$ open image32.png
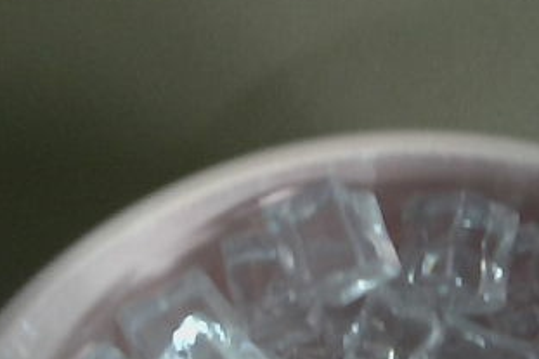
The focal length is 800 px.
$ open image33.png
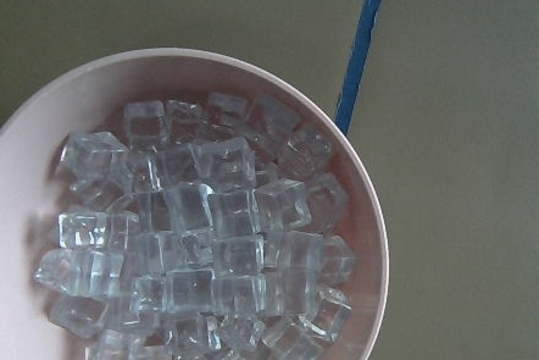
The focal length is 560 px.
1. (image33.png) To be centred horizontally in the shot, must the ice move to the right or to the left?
Right.
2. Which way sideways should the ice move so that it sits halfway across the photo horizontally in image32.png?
Left.
